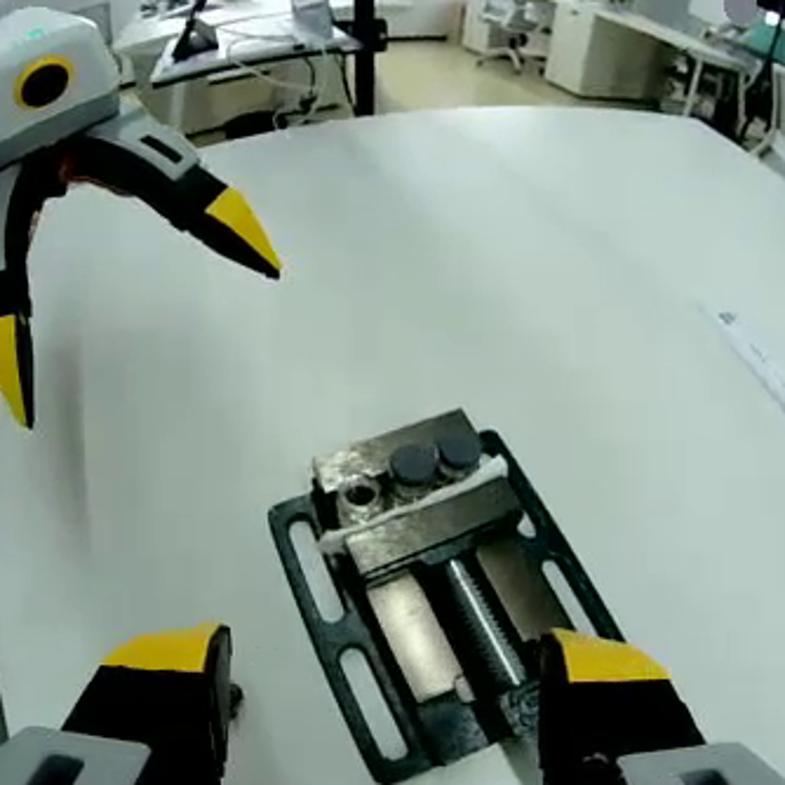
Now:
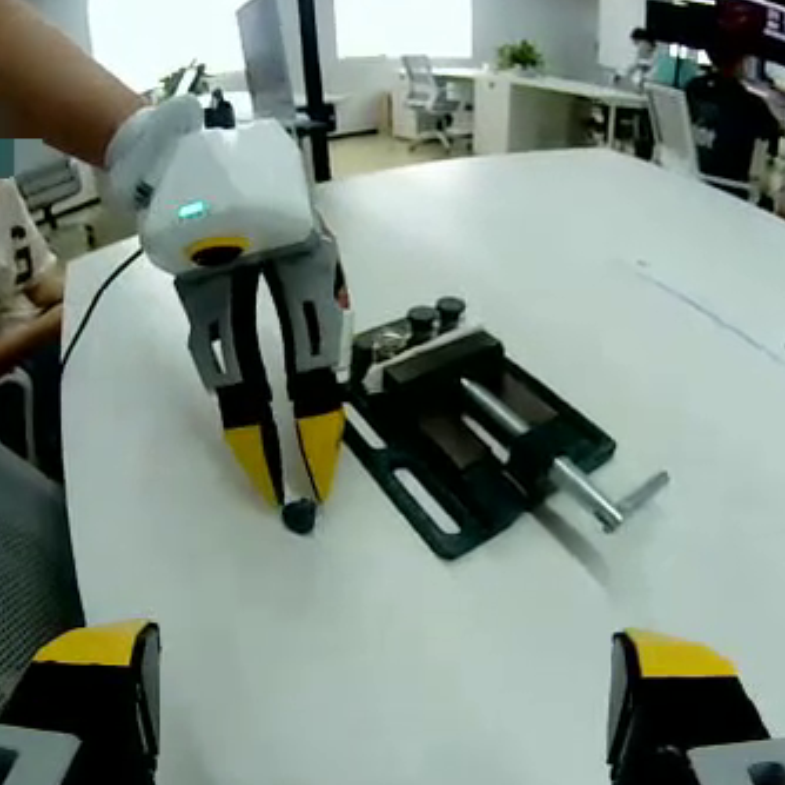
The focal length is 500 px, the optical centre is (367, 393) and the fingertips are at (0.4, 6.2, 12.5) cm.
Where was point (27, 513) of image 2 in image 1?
out of view
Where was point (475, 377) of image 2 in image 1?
[472, 556]
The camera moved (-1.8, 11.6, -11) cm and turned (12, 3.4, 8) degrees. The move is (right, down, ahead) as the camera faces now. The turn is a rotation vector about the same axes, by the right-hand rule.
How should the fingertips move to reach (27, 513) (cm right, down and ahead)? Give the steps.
Same point in image 1: out of view, so can't triangulate
Estimated depth: about 25.6 cm
Right of the camera: about -21.5 cm
Down from the camera: about 7.6 cm
From the fingertips = (right, down, depth) - fingertips = (-21.5, 7.6, 25.6) - (0.4, 6.2, 12.5) = (-21.9, 1.4, 13.1) cm
Between the fingers? no
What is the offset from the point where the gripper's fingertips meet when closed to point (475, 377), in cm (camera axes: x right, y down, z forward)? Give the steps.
Same point in image 1: (472, 556)
Lens distortion: small
Corrected for the turn = (472, 556) rotated by (-12, -3.4, -8) degrees = (481, 663)
Parallax in y = 663 - 377 = 286 px
Pixels from centre = 663 - 393 = 270 px
Depth = (focal length * move down - pixels from centre * move ahead) / parallax = (500 * 11.6 - 270 * (-11)) / 286 = (5800 - (-2970)) / 286 = 8770 / 286 = 30.7 cm
Right of the camera: about 6.8 cm
Down from the camera: about -1.0 cm
From the fingertips = (right, down, depth) - fingertips = (6.8, -1.0, 30.7) - (0.4, 6.2, 12.5) = (6.4, -7.2, 18.2) cm
Between the fingers? no
